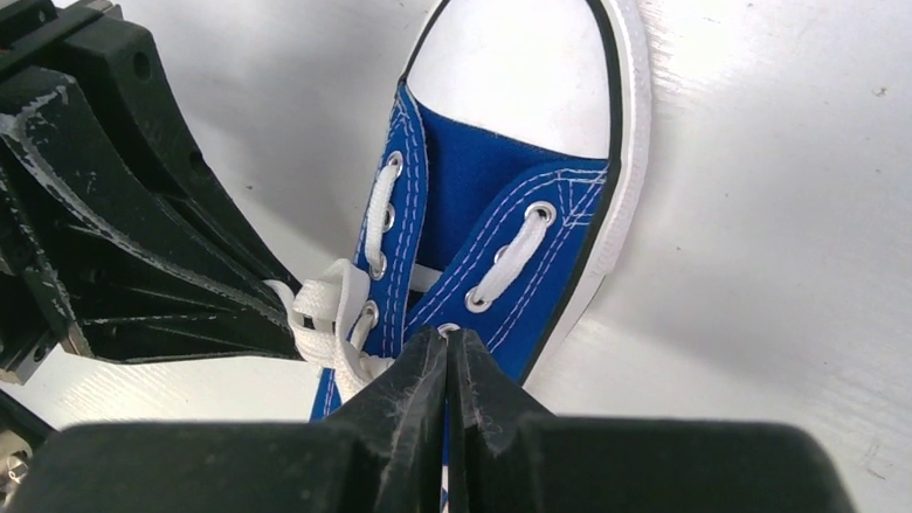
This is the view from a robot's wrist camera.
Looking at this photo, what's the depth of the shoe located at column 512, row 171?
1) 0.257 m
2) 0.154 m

2

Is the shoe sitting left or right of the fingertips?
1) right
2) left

1

